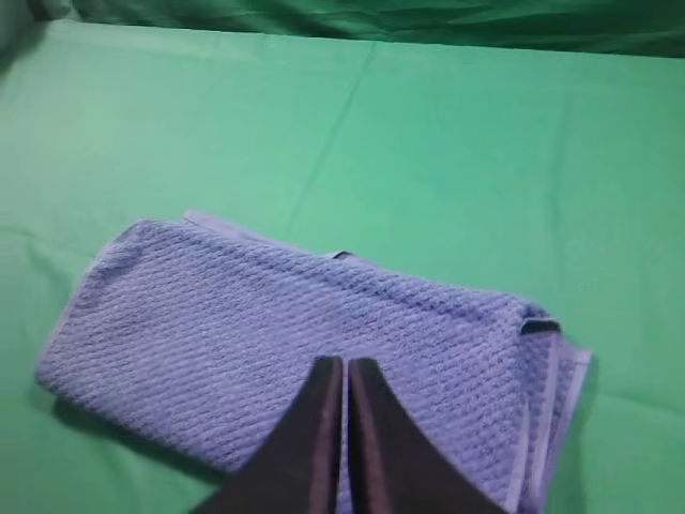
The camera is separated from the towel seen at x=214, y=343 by 44 cm.
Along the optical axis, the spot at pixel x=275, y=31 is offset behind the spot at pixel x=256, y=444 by 35 cm.
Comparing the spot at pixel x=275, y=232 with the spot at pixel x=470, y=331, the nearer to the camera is the spot at pixel x=470, y=331.
